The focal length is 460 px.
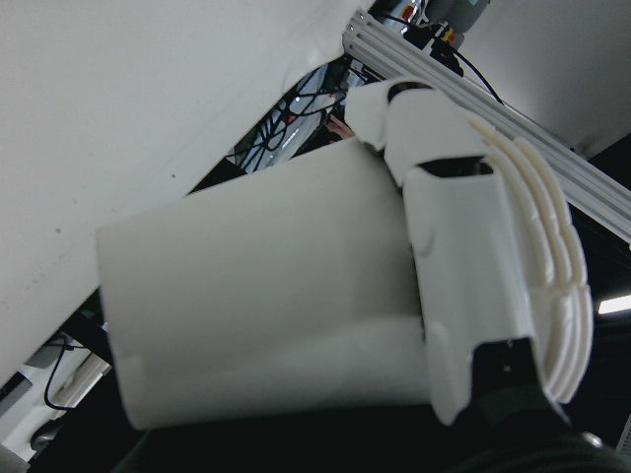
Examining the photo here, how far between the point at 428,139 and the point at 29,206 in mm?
319

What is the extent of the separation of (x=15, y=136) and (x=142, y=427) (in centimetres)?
23.8

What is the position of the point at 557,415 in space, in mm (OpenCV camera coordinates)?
(37, 27, 69)

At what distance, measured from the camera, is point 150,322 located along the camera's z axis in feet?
0.326

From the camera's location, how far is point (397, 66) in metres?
0.704

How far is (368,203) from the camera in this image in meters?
0.101

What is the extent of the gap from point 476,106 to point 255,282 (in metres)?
0.675

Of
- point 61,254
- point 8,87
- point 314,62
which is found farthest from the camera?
point 314,62

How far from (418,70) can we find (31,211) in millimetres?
571

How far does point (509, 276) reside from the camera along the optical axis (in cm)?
7.5

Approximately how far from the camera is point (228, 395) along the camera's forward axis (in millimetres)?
98

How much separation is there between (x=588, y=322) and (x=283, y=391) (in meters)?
0.066

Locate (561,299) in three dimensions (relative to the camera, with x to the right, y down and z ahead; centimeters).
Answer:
(5.0, 1.2, 9.3)

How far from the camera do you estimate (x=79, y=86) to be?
0.289 metres

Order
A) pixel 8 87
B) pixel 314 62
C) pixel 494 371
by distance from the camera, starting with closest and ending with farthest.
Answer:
pixel 494 371 < pixel 8 87 < pixel 314 62

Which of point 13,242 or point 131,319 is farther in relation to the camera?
point 13,242

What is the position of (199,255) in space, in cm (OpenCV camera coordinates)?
(-2.6, 0.4, 10.2)

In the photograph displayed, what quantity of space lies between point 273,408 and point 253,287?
0.087 feet

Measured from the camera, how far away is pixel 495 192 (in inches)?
3.12

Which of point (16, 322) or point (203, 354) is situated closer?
point (203, 354)

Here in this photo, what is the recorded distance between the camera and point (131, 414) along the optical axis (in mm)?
101

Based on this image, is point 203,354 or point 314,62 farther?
point 314,62

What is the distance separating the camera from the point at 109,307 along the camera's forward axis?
0.104m
